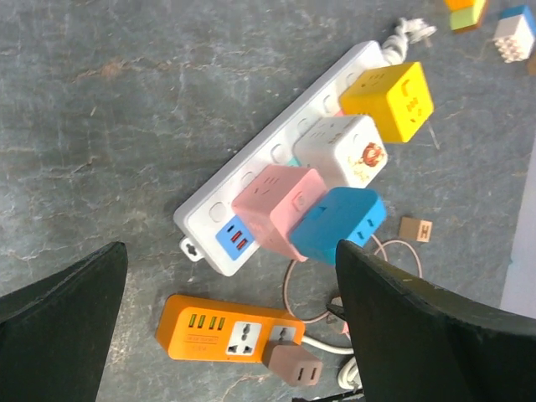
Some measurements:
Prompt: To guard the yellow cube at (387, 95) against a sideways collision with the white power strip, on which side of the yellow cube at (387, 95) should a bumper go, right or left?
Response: left

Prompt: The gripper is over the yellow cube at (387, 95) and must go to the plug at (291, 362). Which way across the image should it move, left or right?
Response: left

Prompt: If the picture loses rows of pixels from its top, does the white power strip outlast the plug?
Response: no

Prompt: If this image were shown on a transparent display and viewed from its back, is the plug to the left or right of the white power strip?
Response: left

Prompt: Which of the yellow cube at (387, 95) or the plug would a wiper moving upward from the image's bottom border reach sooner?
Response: the plug

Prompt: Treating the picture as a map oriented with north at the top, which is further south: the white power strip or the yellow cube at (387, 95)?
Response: the white power strip

